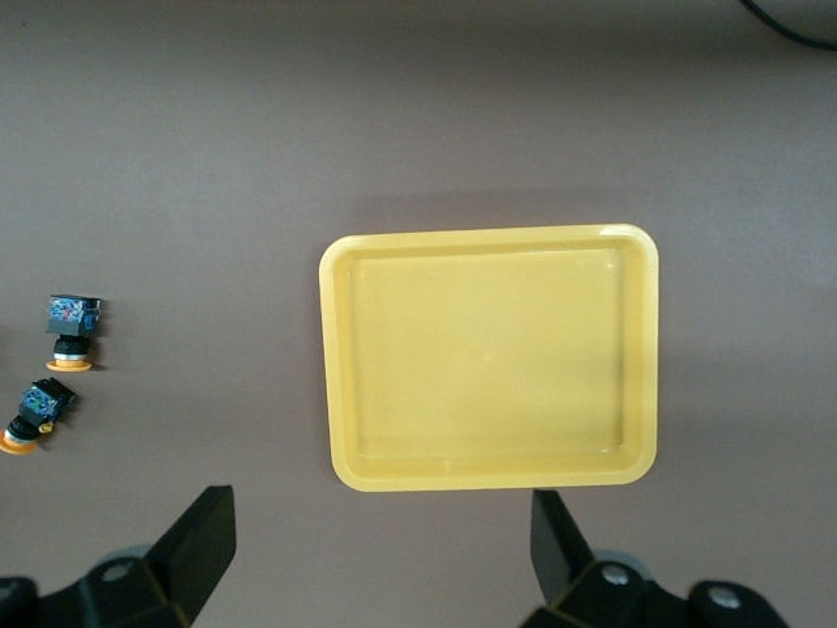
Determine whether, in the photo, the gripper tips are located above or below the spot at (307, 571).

Above

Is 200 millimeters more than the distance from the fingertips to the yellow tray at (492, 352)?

No

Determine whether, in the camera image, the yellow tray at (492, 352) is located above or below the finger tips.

Above

